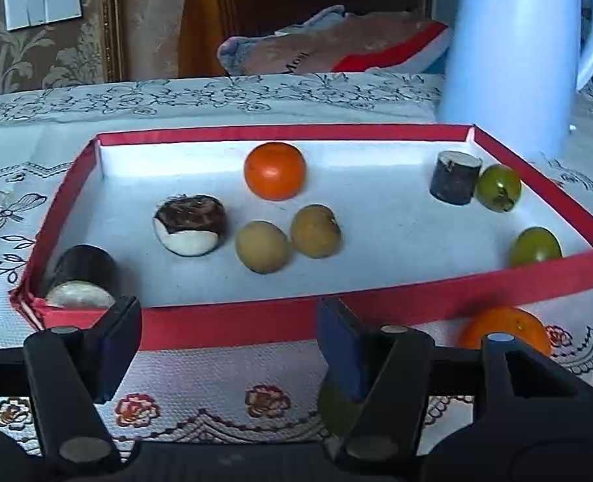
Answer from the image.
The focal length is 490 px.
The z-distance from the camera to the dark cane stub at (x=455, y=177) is 33.6 cm.
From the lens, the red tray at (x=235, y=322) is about 20.5 cm away.
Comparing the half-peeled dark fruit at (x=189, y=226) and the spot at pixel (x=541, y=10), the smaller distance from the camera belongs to the half-peeled dark fruit at (x=189, y=226).
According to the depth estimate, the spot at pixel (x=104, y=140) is 33.3 cm from the camera.
